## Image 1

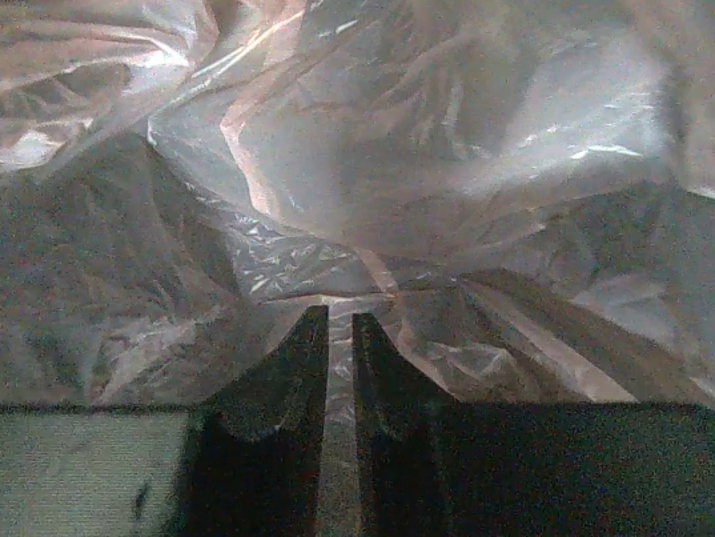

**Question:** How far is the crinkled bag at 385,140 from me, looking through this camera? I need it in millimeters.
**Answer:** 162

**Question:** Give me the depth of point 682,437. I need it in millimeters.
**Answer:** 34

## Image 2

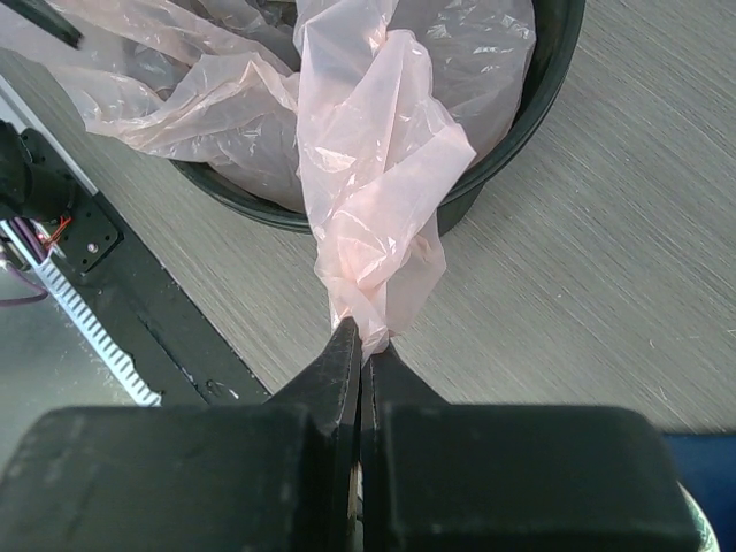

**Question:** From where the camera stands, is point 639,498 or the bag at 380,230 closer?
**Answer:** point 639,498

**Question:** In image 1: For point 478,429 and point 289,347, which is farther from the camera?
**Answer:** point 289,347

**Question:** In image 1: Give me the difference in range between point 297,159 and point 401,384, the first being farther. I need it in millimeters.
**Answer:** 74

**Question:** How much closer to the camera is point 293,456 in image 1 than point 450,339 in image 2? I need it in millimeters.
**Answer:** 395

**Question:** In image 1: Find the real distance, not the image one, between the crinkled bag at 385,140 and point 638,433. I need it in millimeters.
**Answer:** 138

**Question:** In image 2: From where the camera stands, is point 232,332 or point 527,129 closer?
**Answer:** point 527,129

